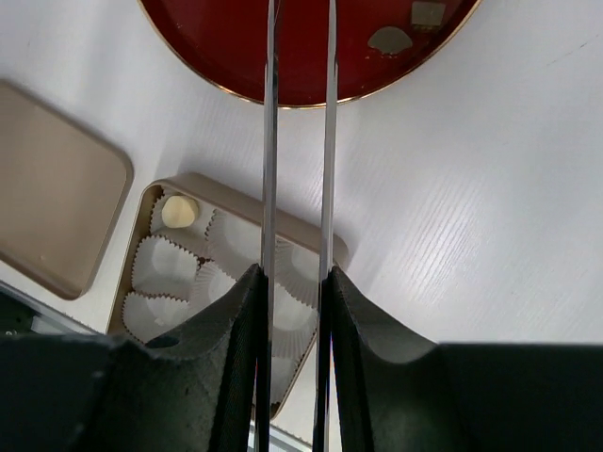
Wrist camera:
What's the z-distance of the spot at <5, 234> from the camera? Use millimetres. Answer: 412
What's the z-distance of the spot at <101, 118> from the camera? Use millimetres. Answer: 356
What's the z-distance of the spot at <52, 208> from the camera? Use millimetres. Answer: 392
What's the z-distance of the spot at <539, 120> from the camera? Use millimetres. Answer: 288
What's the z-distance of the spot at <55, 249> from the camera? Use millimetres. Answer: 404
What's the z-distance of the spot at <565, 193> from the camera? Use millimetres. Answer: 298
